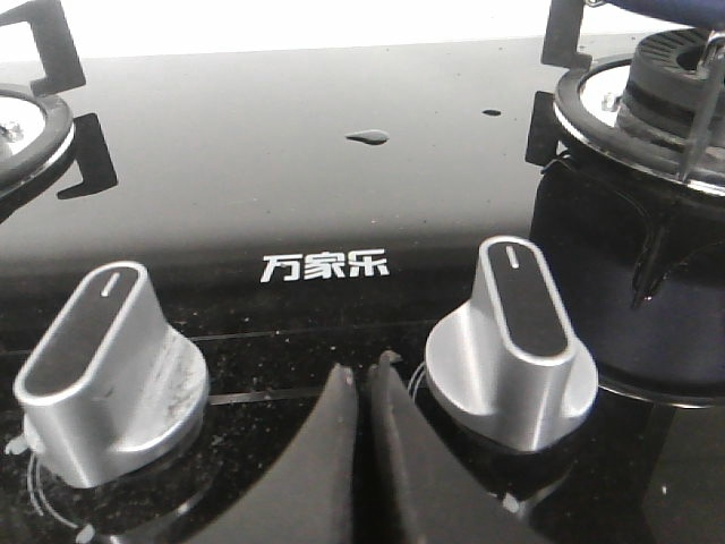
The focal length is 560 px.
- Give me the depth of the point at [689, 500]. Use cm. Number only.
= 13.3
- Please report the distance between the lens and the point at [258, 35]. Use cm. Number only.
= 48.9
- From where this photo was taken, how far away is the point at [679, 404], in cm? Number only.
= 15.6
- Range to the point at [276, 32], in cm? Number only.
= 49.3
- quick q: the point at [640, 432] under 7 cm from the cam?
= No.
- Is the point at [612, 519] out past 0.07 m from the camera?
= Yes.
